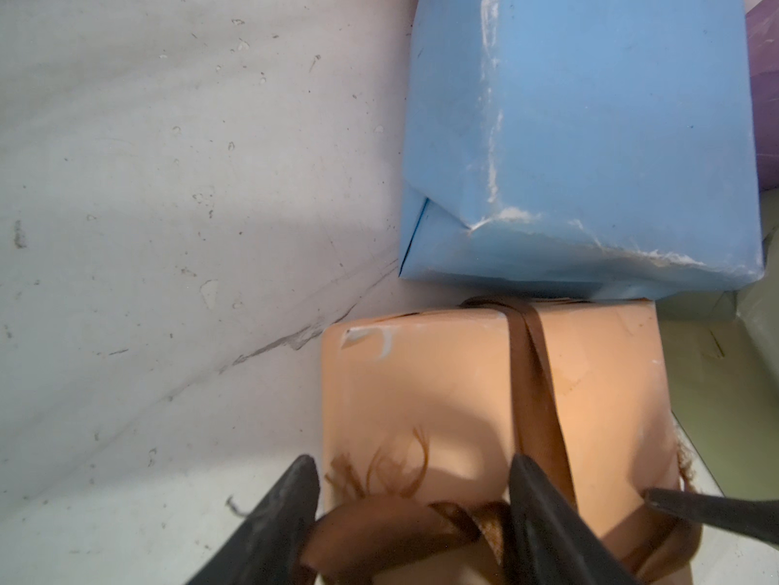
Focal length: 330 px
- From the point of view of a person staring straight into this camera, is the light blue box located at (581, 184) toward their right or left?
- Left
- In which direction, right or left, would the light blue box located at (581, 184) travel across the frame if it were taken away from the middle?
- Right
